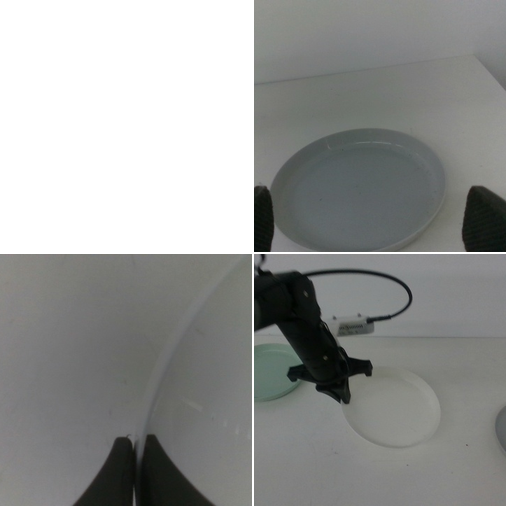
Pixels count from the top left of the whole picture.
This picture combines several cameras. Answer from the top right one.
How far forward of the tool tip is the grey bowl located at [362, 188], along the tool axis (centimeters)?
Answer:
19.9
